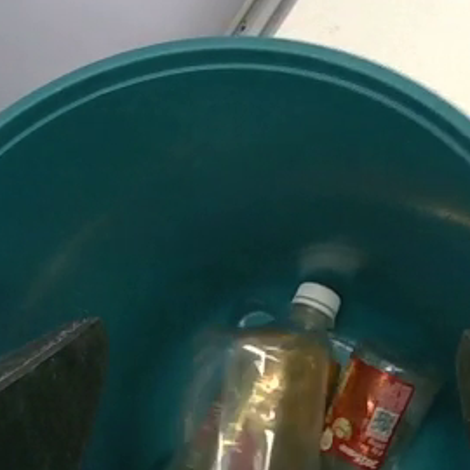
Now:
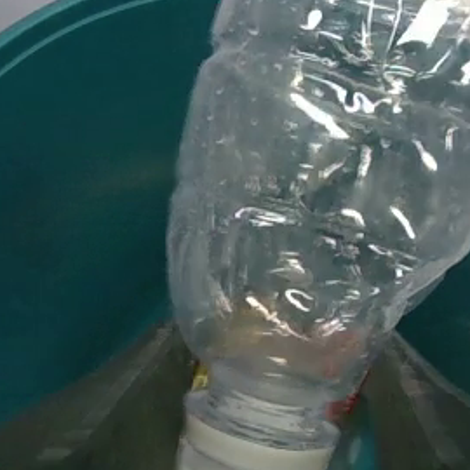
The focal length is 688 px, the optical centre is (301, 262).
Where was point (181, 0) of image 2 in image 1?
[132, 88]
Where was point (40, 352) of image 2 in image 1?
hidden
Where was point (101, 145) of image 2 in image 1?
[89, 226]
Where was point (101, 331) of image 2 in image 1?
[133, 380]
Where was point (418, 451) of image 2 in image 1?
on the gripper
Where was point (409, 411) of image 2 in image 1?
on the gripper
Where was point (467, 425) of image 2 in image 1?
on the gripper
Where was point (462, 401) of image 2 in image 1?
on the gripper
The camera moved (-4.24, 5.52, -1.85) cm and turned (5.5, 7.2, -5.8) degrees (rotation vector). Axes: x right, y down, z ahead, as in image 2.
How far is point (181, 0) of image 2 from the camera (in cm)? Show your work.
Match in image 1: (132, 88)
Lens distortion: small
Corrected for the turn = (132, 88) rotated by (-5.5, -7.2, 5.8) degrees = (57, 131)
Disparity in y = 131 - 0 = 131 px
Pixels from centre = 131 - 262 = -131 px
Depth = (focal length * move down - pixels from centre * move ahead) / disparity = (688 * 5.52 - (-131) * (-1.85)) / 131 = (3797.76 - 242.35) / 131 = 3555.41 / 131 = 27.1 cm
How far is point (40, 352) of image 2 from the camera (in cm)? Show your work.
Match in image 1: hidden, so can't triangulate
Depth by eye ~ 34.6 cm
